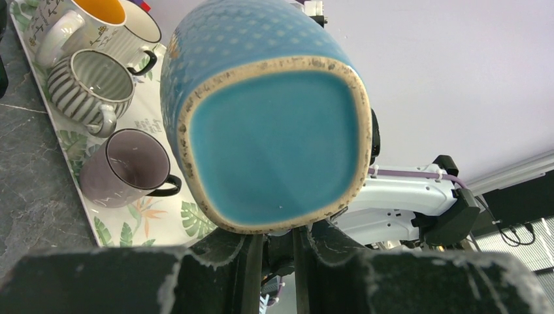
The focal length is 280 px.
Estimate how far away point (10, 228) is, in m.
0.306
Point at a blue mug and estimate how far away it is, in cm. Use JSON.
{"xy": [266, 112], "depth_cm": 7.7}
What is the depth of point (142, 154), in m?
0.412
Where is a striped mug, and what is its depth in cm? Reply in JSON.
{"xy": [78, 91], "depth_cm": 36.3}
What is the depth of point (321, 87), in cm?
7.6
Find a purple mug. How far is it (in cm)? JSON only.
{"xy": [127, 157], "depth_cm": 41.8}
